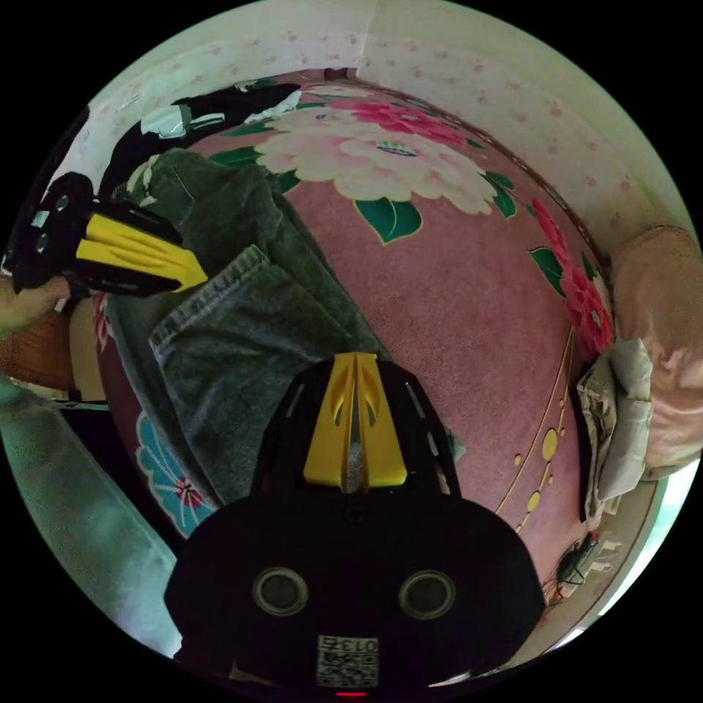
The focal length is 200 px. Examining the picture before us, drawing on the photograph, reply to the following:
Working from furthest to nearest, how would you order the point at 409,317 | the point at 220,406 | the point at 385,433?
the point at 409,317
the point at 220,406
the point at 385,433

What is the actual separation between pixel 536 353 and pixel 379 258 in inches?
13.89

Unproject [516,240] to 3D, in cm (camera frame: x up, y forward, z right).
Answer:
(30.3, 37.7, 42.6)

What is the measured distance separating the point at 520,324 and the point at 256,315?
444mm

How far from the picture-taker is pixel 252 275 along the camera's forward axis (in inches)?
8.80

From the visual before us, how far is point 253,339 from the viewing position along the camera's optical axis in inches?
8.42

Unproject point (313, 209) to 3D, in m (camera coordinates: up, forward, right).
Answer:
(0.248, 0.290, -0.067)

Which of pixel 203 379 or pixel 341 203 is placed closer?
pixel 203 379

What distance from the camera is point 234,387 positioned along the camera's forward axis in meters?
0.204

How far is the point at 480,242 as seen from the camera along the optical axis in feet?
1.121

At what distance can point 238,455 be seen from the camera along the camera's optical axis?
0.619 feet

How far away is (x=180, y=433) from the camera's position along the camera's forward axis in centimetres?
18.2

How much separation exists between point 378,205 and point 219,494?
501 millimetres

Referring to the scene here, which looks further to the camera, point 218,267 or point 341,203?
point 341,203

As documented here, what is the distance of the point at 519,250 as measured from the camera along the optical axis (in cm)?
37.0

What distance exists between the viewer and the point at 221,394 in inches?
7.85

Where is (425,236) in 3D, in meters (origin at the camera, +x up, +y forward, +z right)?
(0.214, 0.315, 0.130)

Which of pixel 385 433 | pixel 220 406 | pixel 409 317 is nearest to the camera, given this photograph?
pixel 385 433

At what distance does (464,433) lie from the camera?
0.253m

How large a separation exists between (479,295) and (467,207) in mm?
262

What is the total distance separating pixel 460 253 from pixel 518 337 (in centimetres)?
18.9

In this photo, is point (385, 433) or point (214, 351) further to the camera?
point (214, 351)

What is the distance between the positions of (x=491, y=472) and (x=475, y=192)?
0.666 metres
